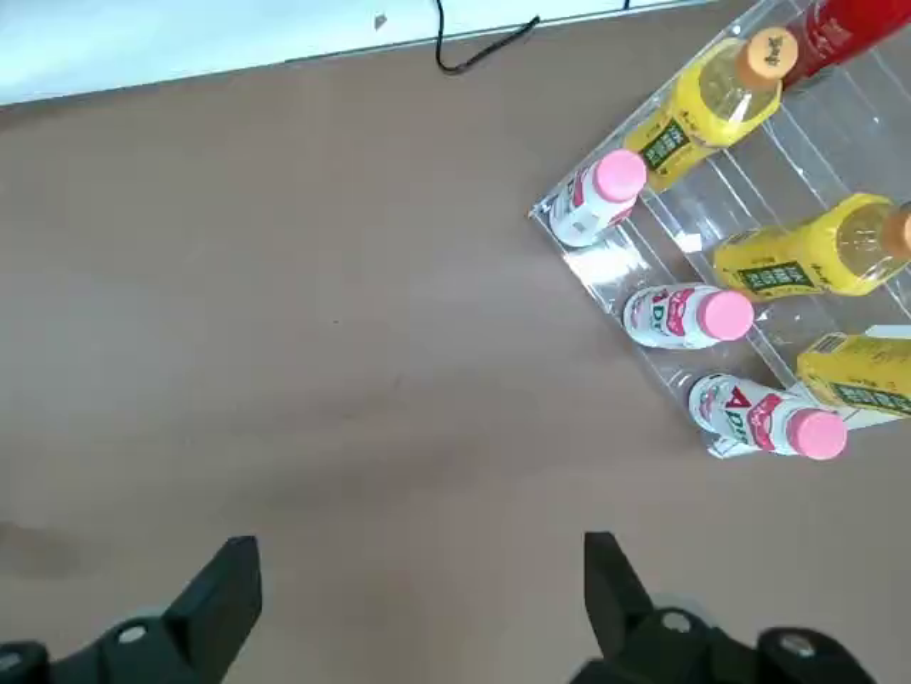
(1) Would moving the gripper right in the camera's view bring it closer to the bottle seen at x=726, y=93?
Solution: yes
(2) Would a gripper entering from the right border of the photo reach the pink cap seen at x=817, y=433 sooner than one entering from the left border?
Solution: yes
